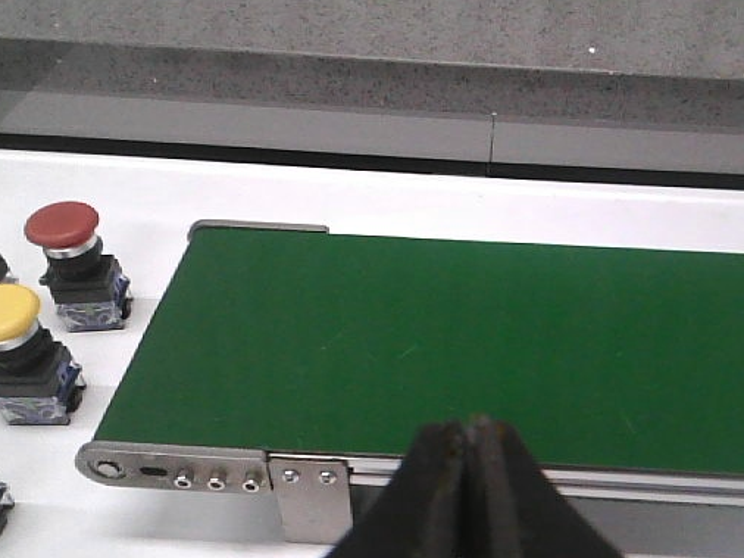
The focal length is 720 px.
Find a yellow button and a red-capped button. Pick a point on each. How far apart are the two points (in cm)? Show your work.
Yellow button: at (15, 304), depth ~ 35.1 cm
Red-capped button: at (61, 225), depth ~ 39.8 cm
Gap in the image plane ~ 4.3 cm
Depth gap = 39.8 - 35.1 = 4.7 cm
Distance = sqrt(gap in the image plane**2 + depth gap**2) = sqrt(4.3**2 + 4.7**2) = 6.4 cm
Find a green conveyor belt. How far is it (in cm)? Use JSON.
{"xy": [290, 340], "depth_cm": 34.1}
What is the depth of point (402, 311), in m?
0.359
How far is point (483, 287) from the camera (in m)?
0.374
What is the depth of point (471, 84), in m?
0.526
